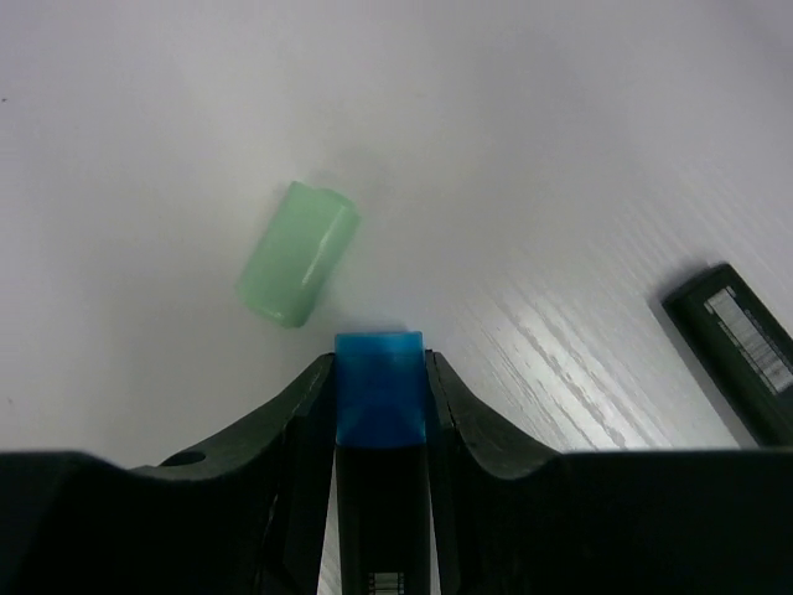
Grasp planning: width of the green cap at 315,222 (cm)?
=> 2.1
What is the length of the green cap at 315,222 at its widest or tallest, whichever is longer (cm)?
=> 3.9
